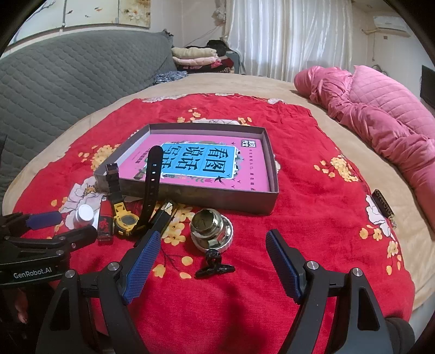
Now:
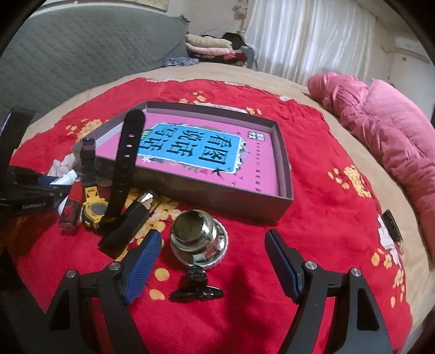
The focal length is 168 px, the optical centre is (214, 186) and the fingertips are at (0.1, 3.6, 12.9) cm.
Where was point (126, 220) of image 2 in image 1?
[154, 226]
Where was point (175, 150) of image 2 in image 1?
[183, 166]
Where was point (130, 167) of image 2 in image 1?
[156, 187]
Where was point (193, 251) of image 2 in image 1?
[208, 237]
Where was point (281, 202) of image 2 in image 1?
[272, 195]
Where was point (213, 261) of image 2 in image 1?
[223, 244]
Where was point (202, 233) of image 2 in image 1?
[213, 223]
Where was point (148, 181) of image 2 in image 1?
[165, 193]
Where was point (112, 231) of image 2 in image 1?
[143, 236]
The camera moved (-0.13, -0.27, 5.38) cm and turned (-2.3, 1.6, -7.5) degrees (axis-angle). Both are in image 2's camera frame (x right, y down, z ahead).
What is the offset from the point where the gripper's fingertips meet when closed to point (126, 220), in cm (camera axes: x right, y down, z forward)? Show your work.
Match in image 1: (154, 226)
Lens distortion: too large to triangulate
Estimated depth ~ 14.4 cm
Right of the camera ~ -8.4 cm
Down from the camera ~ 3.3 cm
From the fingertips = (right, down, depth) - fingertips = (-8.4, 3.3, 14.4) - (0.1, 3.6, 12.9) = (-8.5, -0.3, 1.5) cm
Between the fingers? no
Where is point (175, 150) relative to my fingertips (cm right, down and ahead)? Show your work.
Match in image 1: (183, 166)
Lens distortion: small
Without the rotation = (183, 166) rotated by (2.3, -1.6, 7.5) degrees = (181, 155)
Shift in x = 181 - 175 = 6 px, too small to triangulate
Estimated depth ~ 24.0 cm
Right of the camera ~ -5.7 cm
Down from the camera ~ -5.3 cm
From the fingertips = (right, down, depth) - fingertips = (-5.7, -5.3, 24.0) - (0.1, 3.6, 12.9) = (-5.8, -8.9, 11.1) cm
Between the fingers? no
